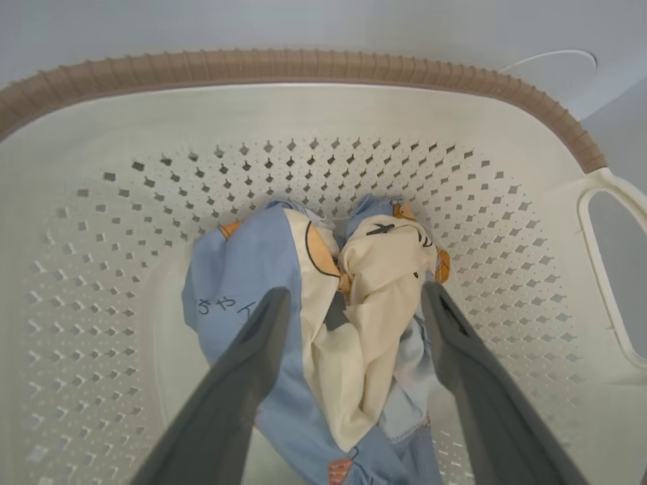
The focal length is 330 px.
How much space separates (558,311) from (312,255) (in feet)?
0.49

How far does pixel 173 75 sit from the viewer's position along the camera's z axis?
0.438 ft

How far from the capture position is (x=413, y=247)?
0.658ft

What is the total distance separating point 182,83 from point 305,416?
0.545 ft

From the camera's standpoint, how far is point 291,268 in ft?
0.64

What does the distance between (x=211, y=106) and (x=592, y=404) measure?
23.5 centimetres

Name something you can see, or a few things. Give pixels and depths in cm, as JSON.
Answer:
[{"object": "basket", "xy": [272, 64], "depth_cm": 13.6}, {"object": "clothes", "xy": [366, 269], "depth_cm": 19.2}]

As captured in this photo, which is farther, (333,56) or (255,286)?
(255,286)

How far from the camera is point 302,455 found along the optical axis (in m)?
0.17

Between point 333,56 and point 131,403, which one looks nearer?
point 333,56

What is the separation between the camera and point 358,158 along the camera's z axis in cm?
18.7

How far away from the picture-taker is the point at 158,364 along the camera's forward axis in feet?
0.75

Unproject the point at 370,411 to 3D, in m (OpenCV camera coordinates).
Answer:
(0.025, 0.090, 0.175)

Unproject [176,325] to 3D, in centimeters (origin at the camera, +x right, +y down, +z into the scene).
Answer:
(-9.8, 5.6, 23.6)

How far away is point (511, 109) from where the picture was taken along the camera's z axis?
0.493 feet

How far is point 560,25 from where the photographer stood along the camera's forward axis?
5.67 inches

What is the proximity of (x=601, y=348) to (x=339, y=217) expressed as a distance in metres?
0.18
